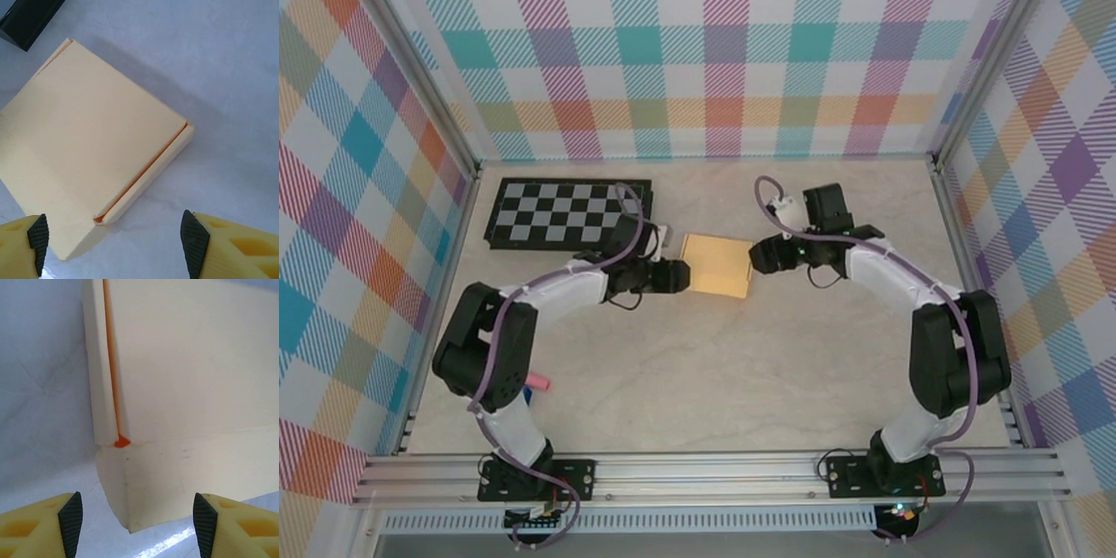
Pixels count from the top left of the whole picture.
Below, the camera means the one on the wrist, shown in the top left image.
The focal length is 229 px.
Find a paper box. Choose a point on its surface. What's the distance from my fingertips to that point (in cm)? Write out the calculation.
Where the fingertips would meet: pixel (114, 226), depth ≈ 9.3 cm
Paper box: pixel (84, 145), depth ≈ 18.7 cm
Forward = object depth - fingertip depth = 18.7 - 9.3 = 9.4 cm
Right of the fingertips ≈ -2.3 cm
Down from the fingertips ≈ -3.1 cm
Total distance = sqrt(forward^2 + right^2 + down^2) = sqrt(9.4^2 + (-2.3)^2 + (-3.1)^2) = 10.2 cm
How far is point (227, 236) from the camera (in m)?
0.069
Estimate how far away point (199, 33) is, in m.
0.237
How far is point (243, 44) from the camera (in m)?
0.220
